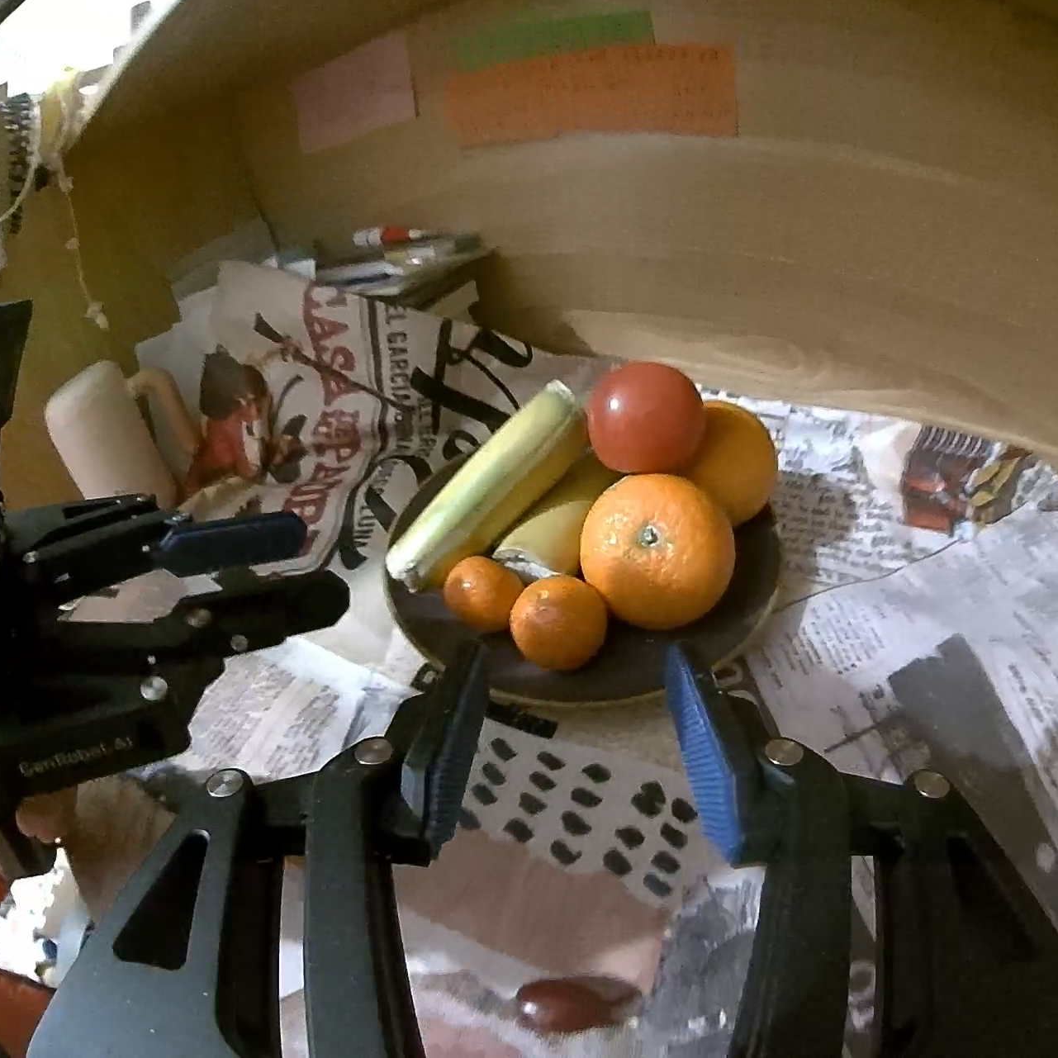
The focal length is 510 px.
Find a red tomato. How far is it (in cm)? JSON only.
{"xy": [646, 410], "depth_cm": 19.4}
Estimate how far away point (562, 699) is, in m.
0.180
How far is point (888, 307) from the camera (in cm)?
25.4
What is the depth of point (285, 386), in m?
0.336
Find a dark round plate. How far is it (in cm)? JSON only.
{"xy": [628, 668], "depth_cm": 19.7}
